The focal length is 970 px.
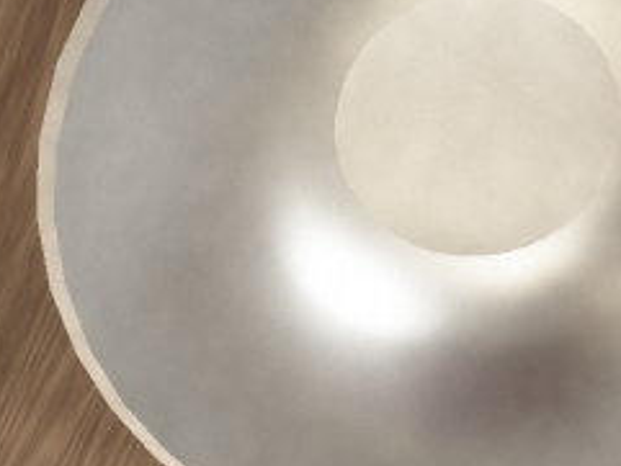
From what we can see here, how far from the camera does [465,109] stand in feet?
0.776

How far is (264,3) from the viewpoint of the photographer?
0.700ft

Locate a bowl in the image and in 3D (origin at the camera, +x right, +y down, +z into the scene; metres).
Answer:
(503,163), at (0.049, -0.018, 0.243)

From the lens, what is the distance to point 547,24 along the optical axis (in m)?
0.225

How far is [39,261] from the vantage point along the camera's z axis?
27.0 centimetres

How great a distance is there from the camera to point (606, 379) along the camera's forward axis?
246mm
